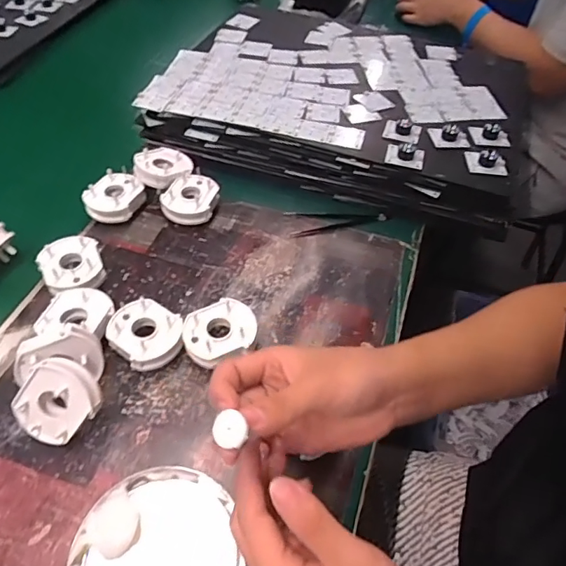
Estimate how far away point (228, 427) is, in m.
0.27
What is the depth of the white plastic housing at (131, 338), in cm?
47.8
